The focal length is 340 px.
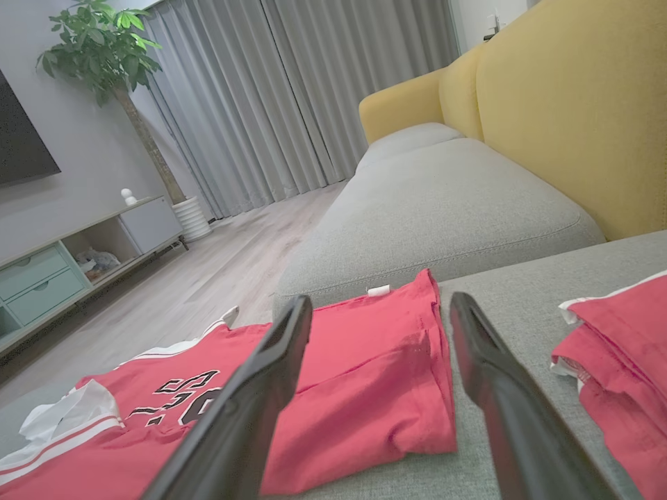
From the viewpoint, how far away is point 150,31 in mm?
3504

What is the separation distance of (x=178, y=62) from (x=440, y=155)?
3386 mm

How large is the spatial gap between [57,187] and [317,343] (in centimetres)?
293.3

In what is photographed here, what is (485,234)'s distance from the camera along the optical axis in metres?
0.495

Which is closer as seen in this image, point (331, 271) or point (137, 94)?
point (331, 271)

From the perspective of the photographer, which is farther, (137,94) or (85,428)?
(137,94)

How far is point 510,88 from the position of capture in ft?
2.974

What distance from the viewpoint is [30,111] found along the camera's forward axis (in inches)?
99.49

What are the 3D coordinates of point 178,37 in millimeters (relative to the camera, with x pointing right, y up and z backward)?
(-1433, 1980, -3482)

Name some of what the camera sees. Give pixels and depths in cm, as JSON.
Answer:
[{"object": "low cabinet", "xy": [35, 278], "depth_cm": 193.7}]

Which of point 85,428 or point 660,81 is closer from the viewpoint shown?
point 85,428

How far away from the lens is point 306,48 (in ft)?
10.808

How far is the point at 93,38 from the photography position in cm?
268.4

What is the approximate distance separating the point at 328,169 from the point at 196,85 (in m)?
1.485

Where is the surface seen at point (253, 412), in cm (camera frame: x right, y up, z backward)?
(-1.7, -3.4, -7.1)

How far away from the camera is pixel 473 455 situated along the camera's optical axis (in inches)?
6.42

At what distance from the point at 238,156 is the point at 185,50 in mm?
1037

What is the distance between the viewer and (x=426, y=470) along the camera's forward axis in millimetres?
166
